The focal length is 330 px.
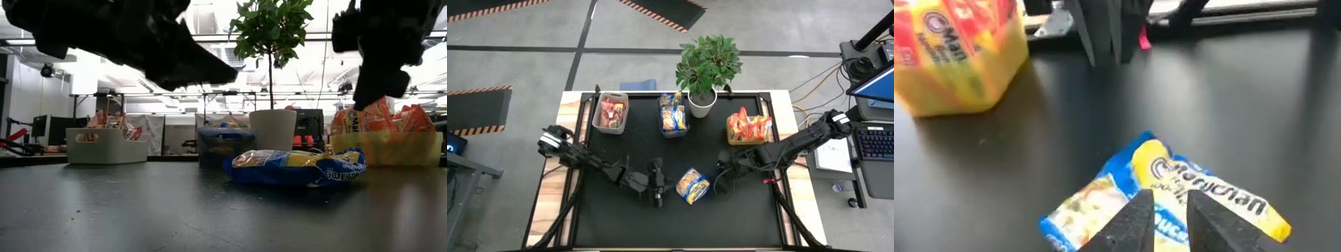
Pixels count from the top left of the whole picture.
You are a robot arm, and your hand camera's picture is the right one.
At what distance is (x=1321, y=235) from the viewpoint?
201 millimetres

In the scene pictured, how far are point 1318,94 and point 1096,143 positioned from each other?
23.1 cm

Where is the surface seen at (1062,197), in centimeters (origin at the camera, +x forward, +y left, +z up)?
(26.4, 4.3, -5.7)

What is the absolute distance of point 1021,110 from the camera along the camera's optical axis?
38.3 cm

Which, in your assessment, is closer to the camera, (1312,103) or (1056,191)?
(1056,191)

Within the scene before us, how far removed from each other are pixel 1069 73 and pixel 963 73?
0.414ft

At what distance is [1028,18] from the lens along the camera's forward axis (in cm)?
59.6

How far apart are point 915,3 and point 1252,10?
0.440 m

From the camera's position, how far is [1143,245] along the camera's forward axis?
6.8 cm

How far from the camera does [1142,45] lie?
18.70 inches

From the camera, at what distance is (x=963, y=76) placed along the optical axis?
0.370 m

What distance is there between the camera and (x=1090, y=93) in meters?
0.393

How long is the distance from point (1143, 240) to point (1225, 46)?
16.68 inches

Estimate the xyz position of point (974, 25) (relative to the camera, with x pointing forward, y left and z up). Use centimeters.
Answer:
(37.2, 15.2, 10.8)

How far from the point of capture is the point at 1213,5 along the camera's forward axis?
0.529 m

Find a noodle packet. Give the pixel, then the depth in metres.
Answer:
(1168, 212), 0.200 metres

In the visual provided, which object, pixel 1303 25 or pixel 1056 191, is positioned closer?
pixel 1056 191

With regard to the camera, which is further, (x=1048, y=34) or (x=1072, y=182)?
(x=1048, y=34)
